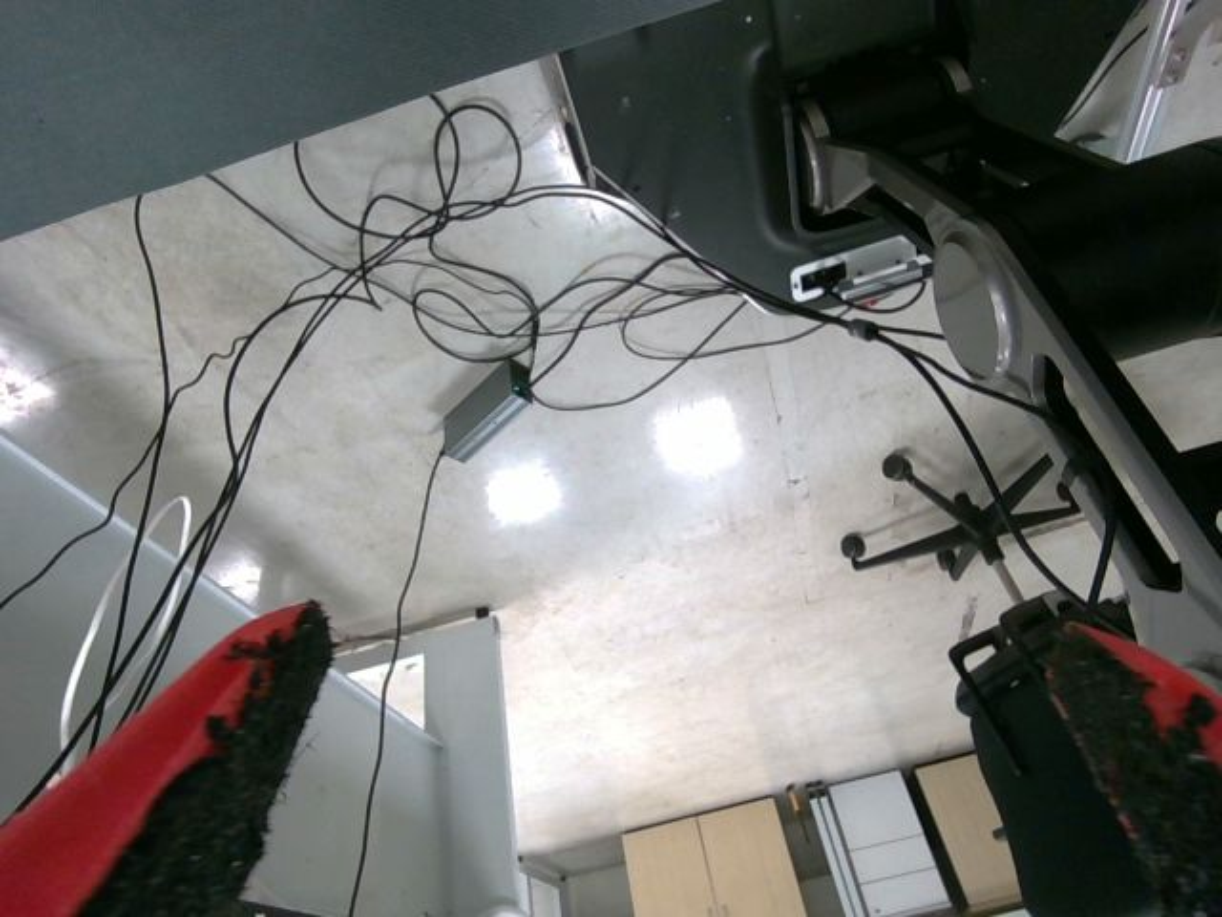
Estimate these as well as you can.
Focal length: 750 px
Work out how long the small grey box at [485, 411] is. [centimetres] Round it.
23cm.

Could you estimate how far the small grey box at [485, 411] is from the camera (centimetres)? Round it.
138cm.

